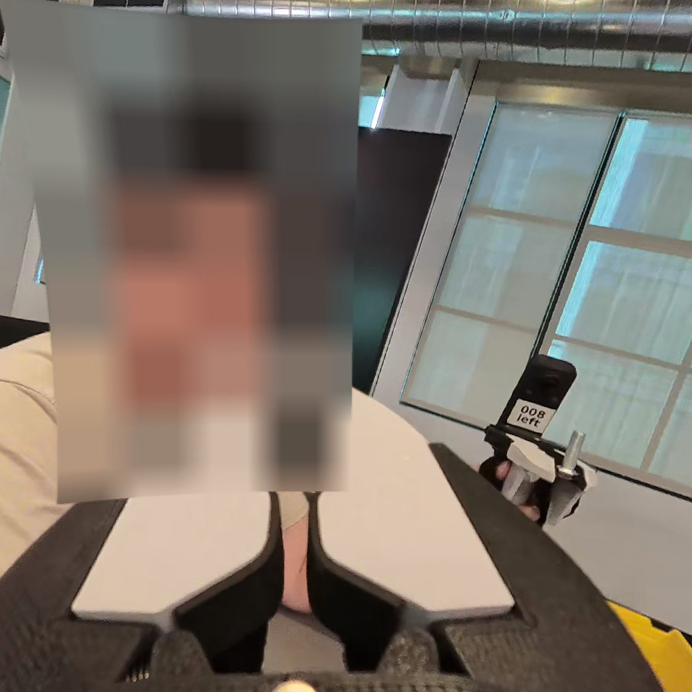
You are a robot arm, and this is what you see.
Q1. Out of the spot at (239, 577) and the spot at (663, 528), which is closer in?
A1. the spot at (239, 577)

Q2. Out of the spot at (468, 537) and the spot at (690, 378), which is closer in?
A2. the spot at (468, 537)

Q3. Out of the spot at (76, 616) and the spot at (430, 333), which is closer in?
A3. the spot at (76, 616)

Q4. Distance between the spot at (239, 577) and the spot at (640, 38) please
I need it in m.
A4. 2.95 m

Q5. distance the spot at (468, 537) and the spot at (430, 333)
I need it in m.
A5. 3.22 m

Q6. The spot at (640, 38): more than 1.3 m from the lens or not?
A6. yes

